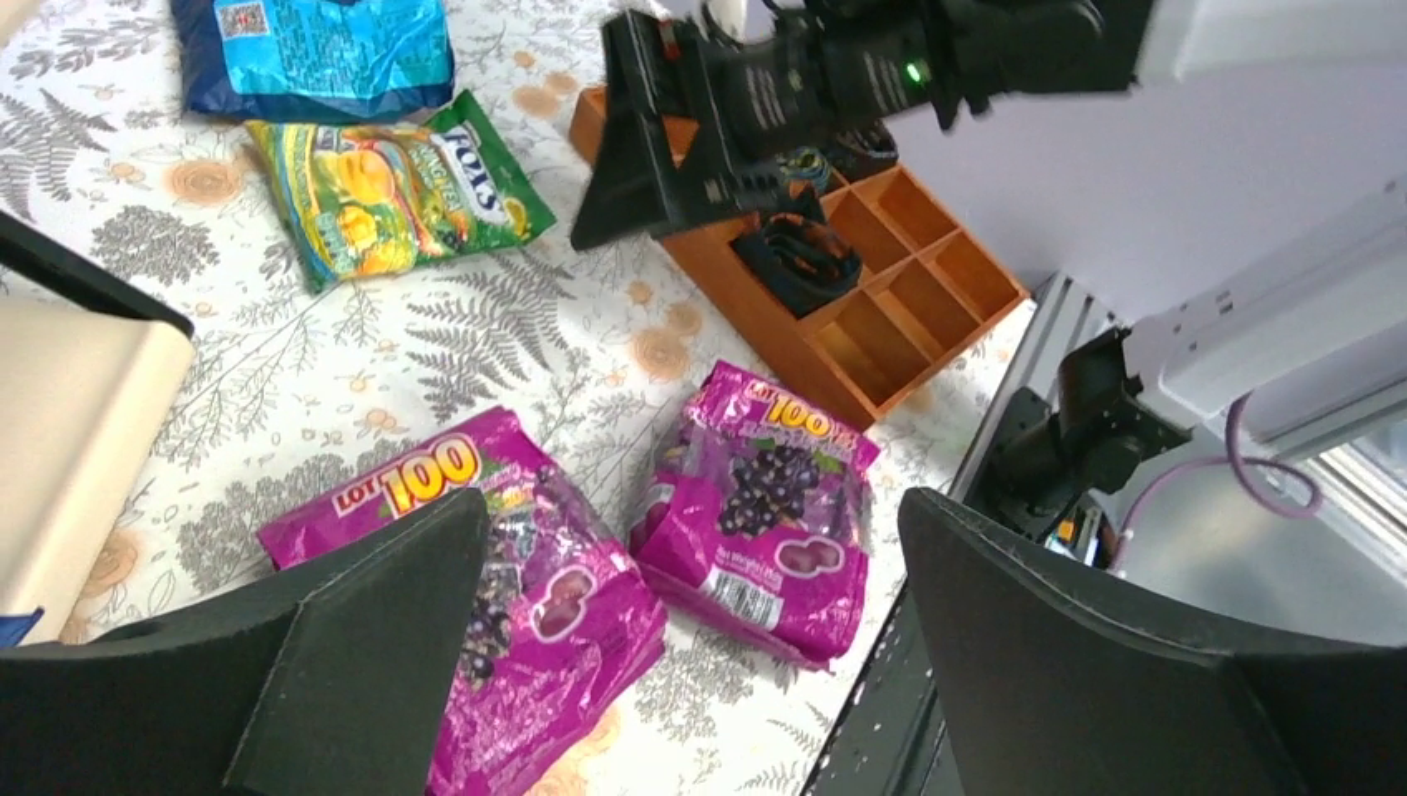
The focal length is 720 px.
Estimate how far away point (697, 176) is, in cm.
37.2
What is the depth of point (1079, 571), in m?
0.096
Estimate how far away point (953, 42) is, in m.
0.315
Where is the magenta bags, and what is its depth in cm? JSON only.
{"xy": [755, 514], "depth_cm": 42.5}
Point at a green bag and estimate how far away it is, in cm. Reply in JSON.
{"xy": [390, 183], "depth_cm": 46.7}
